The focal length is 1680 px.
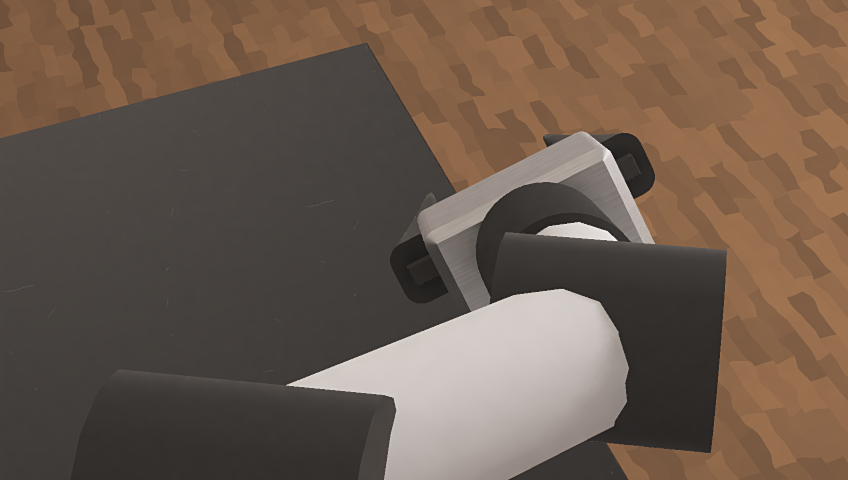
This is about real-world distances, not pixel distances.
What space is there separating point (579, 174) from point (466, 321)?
189mm

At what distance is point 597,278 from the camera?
1.521 feet

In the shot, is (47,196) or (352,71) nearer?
(47,196)

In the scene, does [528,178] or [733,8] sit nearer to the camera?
[528,178]

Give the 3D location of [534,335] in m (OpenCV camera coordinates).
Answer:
(0.029, 0.025, 0.439)

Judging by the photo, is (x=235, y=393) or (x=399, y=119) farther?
(x=399, y=119)

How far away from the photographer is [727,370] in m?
2.035

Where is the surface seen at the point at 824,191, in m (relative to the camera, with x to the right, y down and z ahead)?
(0.541, -0.065, 2.263)

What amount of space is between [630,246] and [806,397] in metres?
1.581

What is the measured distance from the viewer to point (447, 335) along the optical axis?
0.430 meters

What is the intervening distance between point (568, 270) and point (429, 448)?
3.37 inches

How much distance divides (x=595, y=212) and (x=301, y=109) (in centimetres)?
86.6

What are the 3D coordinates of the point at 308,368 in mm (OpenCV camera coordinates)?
(-82, 91, 1191)

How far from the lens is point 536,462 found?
44.1 centimetres

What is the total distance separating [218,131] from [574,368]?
982mm

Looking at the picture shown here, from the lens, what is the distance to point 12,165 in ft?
4.510

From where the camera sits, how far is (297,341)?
1.211m

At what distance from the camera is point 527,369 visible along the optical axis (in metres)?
0.430

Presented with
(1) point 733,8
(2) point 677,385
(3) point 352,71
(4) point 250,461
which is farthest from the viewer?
(1) point 733,8

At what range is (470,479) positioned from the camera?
1.363 ft

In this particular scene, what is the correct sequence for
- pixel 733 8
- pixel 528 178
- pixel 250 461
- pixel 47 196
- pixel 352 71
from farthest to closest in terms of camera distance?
1. pixel 733 8
2. pixel 352 71
3. pixel 47 196
4. pixel 528 178
5. pixel 250 461

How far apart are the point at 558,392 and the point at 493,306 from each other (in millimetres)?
32

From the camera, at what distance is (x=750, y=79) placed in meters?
2.450
